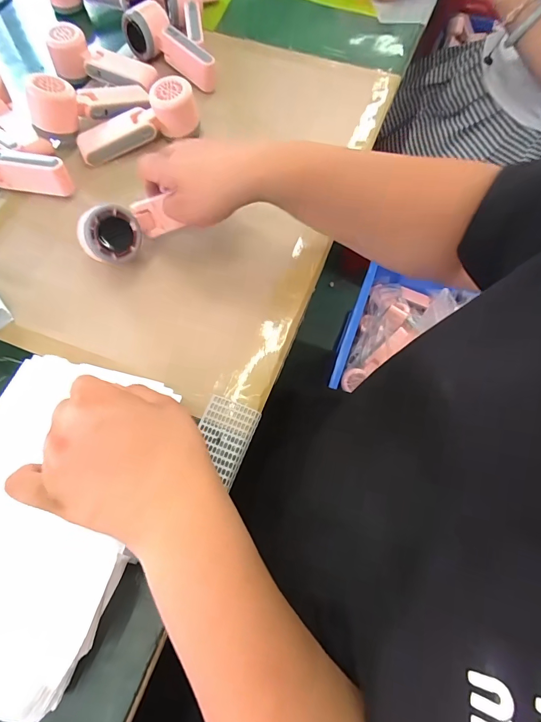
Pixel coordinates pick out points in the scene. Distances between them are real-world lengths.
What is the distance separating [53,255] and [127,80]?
12.41 inches

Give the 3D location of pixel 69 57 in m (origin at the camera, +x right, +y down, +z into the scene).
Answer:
(-0.300, -0.444, 0.553)

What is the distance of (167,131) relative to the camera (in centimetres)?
51.3

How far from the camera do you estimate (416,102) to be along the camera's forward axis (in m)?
0.979

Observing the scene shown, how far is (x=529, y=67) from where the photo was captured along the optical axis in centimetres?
77.8

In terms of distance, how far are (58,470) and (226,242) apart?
13.41 inches

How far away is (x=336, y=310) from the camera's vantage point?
1.319m

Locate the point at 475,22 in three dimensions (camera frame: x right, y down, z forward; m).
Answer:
(0.718, -1.194, 1.447)

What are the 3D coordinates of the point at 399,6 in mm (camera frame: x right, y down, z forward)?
(220, -613, 702)

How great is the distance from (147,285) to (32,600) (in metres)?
0.325

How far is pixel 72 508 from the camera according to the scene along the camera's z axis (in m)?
0.209

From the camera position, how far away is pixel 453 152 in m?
0.914

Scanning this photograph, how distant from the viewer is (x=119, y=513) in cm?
20.5

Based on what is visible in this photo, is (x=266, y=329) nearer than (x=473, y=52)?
Yes

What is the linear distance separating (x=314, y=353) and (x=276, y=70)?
776 mm

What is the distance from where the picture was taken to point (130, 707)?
252mm

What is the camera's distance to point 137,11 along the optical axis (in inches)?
22.25

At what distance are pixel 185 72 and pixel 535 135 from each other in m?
0.746

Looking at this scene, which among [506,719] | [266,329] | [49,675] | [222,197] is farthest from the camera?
[266,329]

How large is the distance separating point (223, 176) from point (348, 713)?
1.394ft

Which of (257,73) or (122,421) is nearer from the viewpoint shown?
(122,421)

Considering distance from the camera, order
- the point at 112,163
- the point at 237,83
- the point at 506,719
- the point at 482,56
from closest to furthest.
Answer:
the point at 506,719 → the point at 112,163 → the point at 237,83 → the point at 482,56

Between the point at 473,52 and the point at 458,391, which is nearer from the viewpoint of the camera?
the point at 458,391
